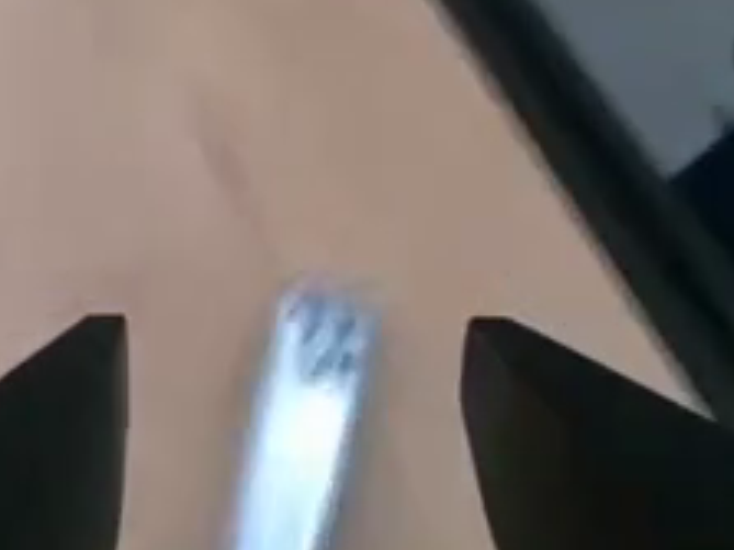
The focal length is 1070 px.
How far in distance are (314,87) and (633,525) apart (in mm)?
147

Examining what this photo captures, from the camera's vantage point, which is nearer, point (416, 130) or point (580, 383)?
point (580, 383)

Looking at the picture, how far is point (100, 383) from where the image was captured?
0.09 meters

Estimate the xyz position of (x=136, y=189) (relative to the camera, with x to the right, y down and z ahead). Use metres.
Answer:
(-0.042, -0.016, 0.190)

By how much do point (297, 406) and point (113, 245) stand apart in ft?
0.15

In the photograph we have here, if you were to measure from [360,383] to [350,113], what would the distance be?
0.06 meters

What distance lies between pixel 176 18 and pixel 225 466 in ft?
0.32

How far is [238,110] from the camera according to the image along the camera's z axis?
0.670 ft

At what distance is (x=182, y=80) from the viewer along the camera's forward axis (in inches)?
8.07

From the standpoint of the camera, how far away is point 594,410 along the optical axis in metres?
0.09

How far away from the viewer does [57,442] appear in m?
0.08

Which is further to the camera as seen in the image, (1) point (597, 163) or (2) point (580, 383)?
(1) point (597, 163)

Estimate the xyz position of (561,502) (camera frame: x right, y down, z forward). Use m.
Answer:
(0.015, 0.018, 0.088)

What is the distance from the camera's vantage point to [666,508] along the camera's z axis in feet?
0.24

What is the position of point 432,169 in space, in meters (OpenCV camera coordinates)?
(0.012, -0.020, 0.206)

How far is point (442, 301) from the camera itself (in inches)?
7.53

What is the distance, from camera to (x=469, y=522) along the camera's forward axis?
0.17 metres

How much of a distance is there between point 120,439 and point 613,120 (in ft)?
0.49

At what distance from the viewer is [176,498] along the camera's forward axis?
0.16 m

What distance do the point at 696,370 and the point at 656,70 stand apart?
787mm
